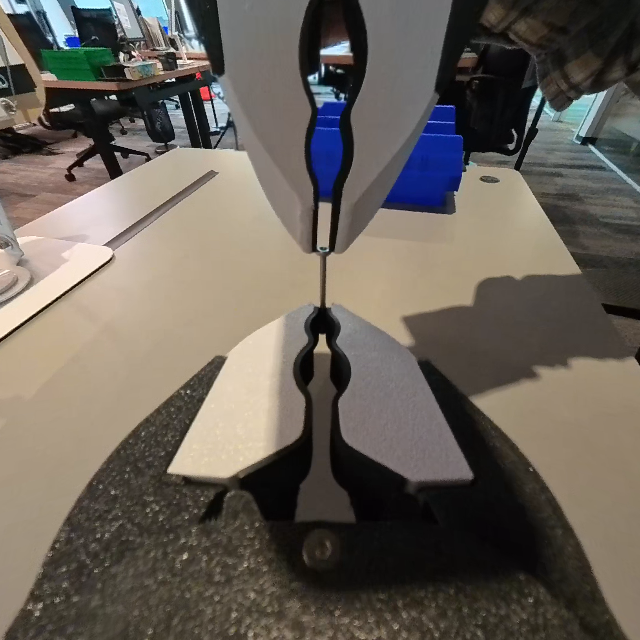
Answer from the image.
Operator: Given 0.2 metres, is point (588, 352) nearer the camera than that? Write 1 for yes and 0 for no.
Robot: 0
Operator: In terms of distance to the camera, which is greater: point (426, 451) or point (67, 414)?
Robot: Point (67, 414)
Operator: How far is point (541, 319) from where the picture was taken?
Robot: 0.311 metres
